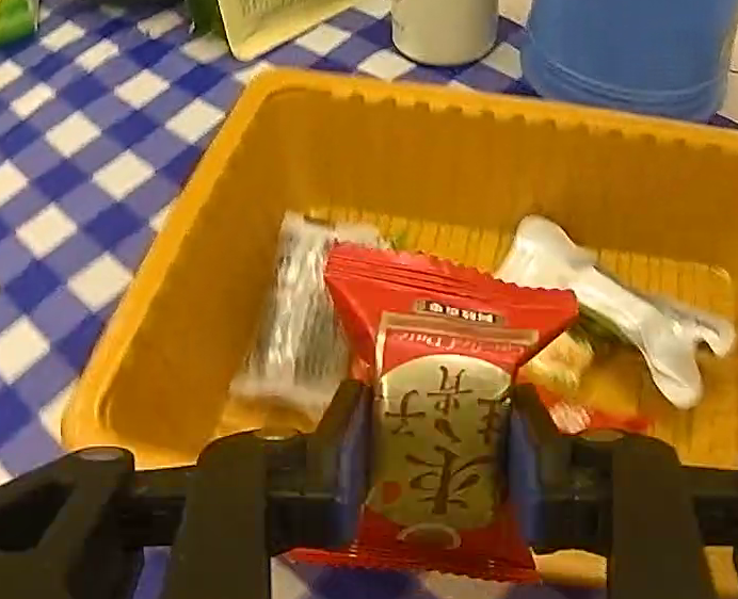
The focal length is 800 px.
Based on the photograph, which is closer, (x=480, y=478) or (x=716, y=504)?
(x=716, y=504)

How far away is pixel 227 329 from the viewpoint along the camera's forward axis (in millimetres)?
342

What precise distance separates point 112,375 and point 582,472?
0.209m

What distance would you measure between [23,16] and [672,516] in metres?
0.576

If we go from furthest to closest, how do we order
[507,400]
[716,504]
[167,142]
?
[167,142] > [507,400] > [716,504]

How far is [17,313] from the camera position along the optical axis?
0.376 m

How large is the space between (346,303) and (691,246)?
265 mm

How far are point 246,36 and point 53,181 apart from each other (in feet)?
0.528

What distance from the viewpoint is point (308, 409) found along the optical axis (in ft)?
1.068

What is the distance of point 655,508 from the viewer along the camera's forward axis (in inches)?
3.25

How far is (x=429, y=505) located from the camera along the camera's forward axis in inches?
5.71

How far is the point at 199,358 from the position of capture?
1.063 ft

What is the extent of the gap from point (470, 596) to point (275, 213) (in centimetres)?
20.0

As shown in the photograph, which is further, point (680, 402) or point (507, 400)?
point (680, 402)

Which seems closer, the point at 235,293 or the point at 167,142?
the point at 235,293

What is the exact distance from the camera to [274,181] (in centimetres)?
37.8

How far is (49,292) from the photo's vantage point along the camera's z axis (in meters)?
0.384

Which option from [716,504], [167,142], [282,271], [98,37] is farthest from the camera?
[98,37]

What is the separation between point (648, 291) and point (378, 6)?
292mm

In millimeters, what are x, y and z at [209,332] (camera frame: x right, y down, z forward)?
(-67, 14, 330)

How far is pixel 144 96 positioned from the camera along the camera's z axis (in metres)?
0.480

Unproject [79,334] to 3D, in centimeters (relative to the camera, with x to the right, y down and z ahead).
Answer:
(-14.0, 1.9, 36.6)

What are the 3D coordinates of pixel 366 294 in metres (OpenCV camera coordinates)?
(-0.001, -0.001, 0.158)
